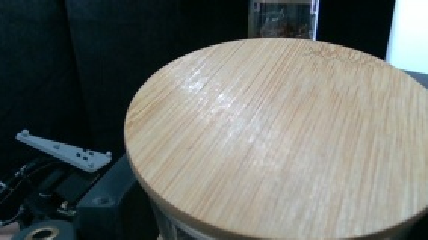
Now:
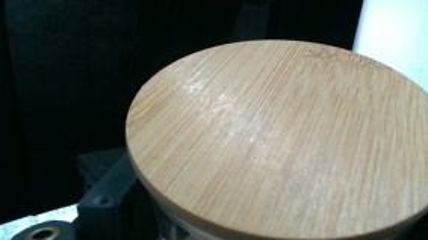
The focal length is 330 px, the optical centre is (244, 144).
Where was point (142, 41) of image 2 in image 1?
[186, 20]
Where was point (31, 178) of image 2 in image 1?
hidden
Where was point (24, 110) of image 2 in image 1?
[87, 93]
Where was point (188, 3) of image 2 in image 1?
out of view
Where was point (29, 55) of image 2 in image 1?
[88, 40]
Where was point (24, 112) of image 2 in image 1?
[87, 95]
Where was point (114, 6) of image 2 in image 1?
out of view
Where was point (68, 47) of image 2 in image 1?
[121, 30]
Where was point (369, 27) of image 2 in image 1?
out of view
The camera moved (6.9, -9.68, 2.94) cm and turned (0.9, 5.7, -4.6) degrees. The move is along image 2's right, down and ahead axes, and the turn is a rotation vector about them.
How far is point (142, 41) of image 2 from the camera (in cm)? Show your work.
In image 1: (186, 20)
Lens distortion: small
With the camera's turn undone = (186, 20) rotated by (-0.9, -5.7, 4.6) degrees = (162, 18)
Shift in y = 18 - 41 = -23 px
Pixels from centre = 18 - 144 = -126 px
Depth = (focal length * move down - pixels from centre * move ahead) / shift = (330 * (-9.68) - (-126) * 2.94) / (-23) = (-3194.4 - (-370.44)) / (-23) = -2823.96 / (-23) = 122.8 cm
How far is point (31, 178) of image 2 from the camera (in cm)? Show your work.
In image 1: hidden, so can't triangulate
Depth by eye: about 114.5 cm
